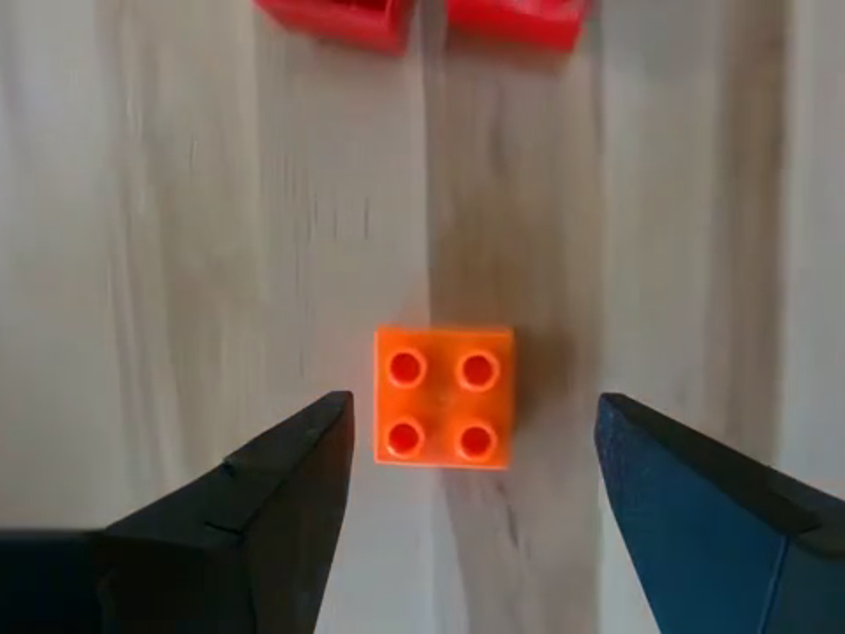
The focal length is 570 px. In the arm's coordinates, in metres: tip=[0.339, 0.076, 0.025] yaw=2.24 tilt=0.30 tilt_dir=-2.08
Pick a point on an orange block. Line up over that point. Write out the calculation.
Orange block: at (444, 395)
Where the gripper would land: (488, 402)
Error right in the image ≈ -0.010 m
Error up in the image ≈ 0.002 m
Image right, in the arm's axes = (cos(yaw), sin(yaw)) = (cos(2.24), sin(2.24)) = (-0.620, 0.784)
Image up, in the arm's axes = (-sin(yaw), cos(yaw)) = (-0.784, -0.620)
Move = error right × image right + error up × image up = -0.010 × (-0.620, 0.784) + 0.002 × (-0.784, -0.620) = (0.005, -0.009) m
Goal = tip + move = (0.339, 0.076) + (0.005, -0.009) = (0.344, 0.067) m
Length of the move = √(0.005² + (-0.009)²) = 0.010 m
Lined up already (within 0.02 m)? 0.010 < 0.02, so yes
